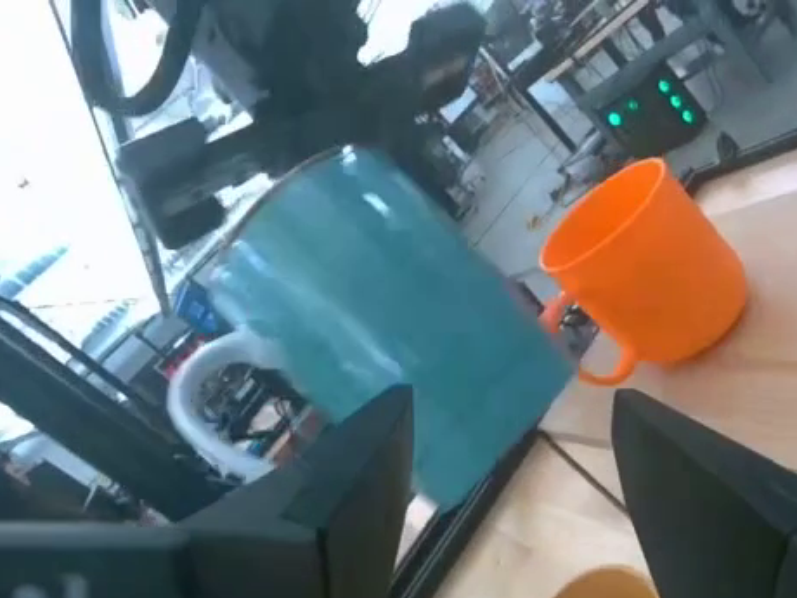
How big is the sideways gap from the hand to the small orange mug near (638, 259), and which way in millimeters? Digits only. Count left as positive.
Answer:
-73
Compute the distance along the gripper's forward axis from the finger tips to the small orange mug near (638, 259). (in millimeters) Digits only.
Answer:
177
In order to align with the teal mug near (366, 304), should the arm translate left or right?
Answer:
left
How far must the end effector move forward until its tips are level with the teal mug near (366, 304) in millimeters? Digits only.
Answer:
82
